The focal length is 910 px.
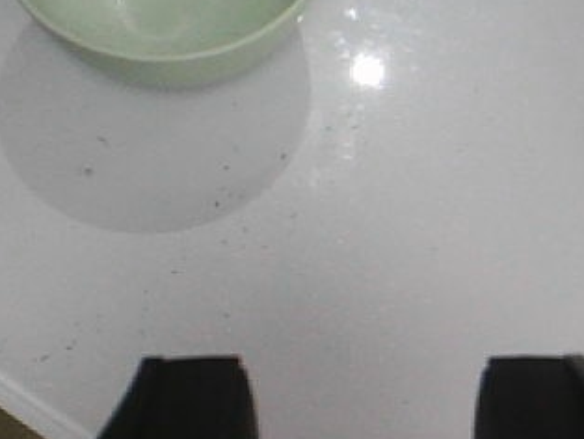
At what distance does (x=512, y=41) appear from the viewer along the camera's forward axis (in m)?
0.421

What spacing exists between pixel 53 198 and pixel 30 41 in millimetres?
78

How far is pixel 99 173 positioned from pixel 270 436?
0.131 metres

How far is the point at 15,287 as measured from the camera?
372 millimetres

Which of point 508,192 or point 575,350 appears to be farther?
point 508,192

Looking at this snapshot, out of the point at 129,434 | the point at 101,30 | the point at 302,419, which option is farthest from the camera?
the point at 101,30

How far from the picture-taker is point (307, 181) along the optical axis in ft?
1.285

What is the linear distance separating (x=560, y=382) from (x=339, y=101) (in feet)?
1.016

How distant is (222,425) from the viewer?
3.91 inches

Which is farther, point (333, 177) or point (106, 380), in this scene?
point (333, 177)

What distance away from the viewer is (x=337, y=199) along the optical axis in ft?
1.274

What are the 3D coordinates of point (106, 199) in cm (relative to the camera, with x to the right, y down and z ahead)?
(-7.7, -0.8, 38.7)

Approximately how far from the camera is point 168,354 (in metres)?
0.358

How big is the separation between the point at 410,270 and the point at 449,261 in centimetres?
1.7

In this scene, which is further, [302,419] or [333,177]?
[333,177]

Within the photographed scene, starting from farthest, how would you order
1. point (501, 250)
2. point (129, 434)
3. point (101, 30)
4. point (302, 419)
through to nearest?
point (101, 30), point (501, 250), point (302, 419), point (129, 434)

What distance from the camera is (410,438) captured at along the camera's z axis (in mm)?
351

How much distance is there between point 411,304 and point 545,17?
15.9 centimetres

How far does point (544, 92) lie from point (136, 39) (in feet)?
0.609

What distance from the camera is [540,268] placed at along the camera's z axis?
1.239ft

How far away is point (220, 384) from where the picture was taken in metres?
0.107

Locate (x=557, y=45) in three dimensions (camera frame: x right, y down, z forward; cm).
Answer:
(12.4, -8.1, 42.1)

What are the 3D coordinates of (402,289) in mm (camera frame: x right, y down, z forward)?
(45, 28, 374)
